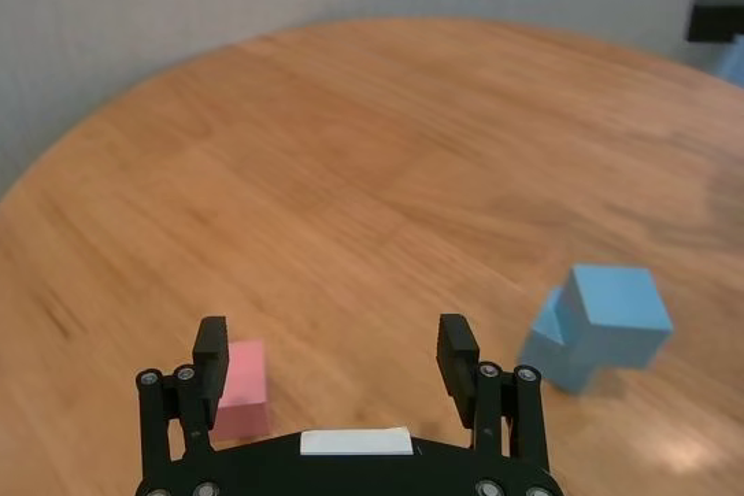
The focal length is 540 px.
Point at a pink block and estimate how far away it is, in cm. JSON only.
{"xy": [243, 410], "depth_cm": 22.3}
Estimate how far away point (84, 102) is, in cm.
48.7
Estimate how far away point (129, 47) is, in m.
0.479
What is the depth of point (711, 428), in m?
0.232
